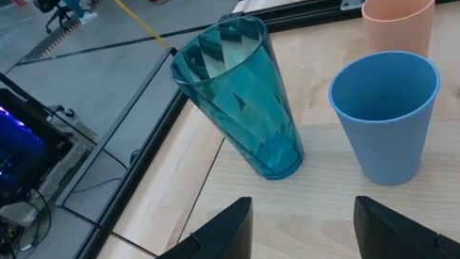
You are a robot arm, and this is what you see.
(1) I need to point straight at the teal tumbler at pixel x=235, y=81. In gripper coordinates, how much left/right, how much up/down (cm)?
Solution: left: 4.3 centimetres, up: 3.2 centimetres
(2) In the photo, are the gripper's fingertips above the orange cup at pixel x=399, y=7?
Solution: no
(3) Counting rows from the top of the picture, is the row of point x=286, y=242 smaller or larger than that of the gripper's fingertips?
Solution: larger
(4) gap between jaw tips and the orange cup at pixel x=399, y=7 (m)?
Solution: 0.360 metres
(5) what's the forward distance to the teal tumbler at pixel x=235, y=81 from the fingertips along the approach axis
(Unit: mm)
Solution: 144 millimetres
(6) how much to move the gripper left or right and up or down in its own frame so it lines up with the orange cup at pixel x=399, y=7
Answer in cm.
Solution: right: 13.8 centimetres, up: 10.5 centimetres
